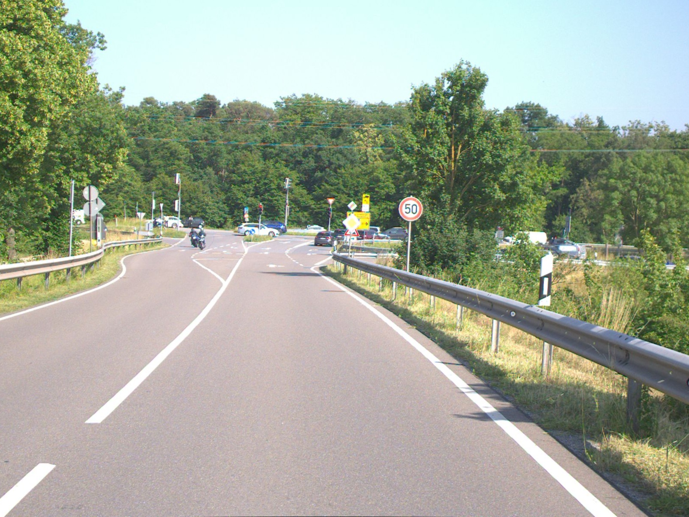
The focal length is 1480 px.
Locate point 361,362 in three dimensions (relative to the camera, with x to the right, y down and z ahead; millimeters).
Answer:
(203, 1203, 17205)

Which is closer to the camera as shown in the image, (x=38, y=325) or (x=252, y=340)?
(x=252, y=340)

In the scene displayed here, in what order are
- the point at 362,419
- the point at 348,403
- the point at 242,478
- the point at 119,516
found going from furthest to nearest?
the point at 348,403 > the point at 362,419 > the point at 242,478 > the point at 119,516

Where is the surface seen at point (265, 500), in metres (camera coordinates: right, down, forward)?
(-0.45, 1.37, 8.37)

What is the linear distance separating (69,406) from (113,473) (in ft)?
11.5

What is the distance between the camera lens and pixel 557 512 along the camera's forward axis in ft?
26.5

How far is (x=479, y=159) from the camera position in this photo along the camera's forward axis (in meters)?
48.7

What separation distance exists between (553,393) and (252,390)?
286cm

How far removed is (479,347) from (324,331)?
12.8ft

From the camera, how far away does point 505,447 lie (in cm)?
1051

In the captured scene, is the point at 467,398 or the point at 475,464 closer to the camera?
the point at 475,464

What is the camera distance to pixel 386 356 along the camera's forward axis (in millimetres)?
18155

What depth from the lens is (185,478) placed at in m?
9.10

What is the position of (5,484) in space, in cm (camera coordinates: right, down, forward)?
(-202, 133, 873)

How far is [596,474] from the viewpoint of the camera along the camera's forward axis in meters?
9.27

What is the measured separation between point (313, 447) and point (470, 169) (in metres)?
39.4

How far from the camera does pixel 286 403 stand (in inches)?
513

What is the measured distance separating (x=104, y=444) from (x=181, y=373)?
5.17 m

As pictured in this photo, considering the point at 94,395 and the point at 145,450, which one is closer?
the point at 145,450

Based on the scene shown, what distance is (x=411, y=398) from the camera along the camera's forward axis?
13.4 m

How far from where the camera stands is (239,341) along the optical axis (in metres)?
19.9

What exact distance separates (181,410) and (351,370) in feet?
13.3

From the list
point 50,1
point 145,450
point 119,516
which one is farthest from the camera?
point 50,1
